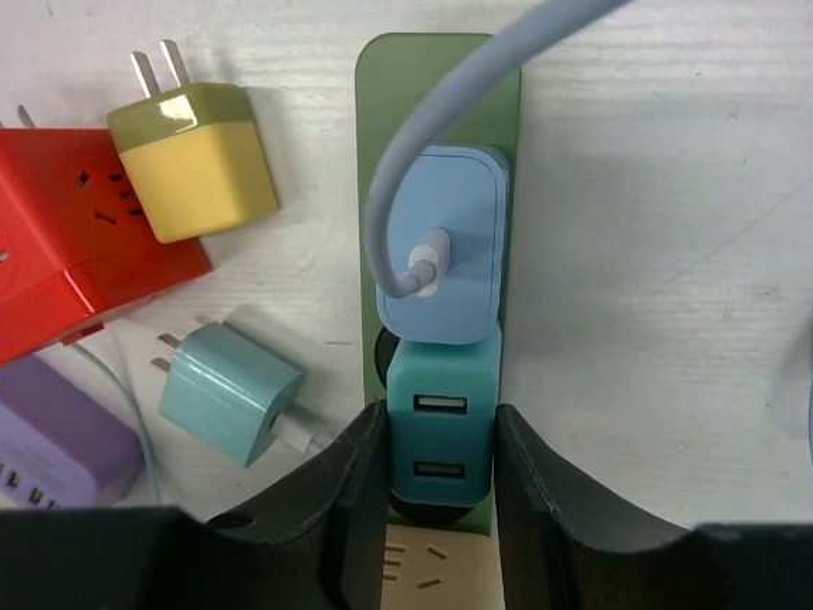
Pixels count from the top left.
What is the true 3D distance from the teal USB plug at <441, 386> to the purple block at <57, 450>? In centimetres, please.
20.3 cm
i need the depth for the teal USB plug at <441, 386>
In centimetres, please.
12.6 cm
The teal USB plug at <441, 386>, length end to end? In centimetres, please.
4.0 cm
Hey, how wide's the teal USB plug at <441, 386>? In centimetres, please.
2.5 cm
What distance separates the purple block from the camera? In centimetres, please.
23.7 cm
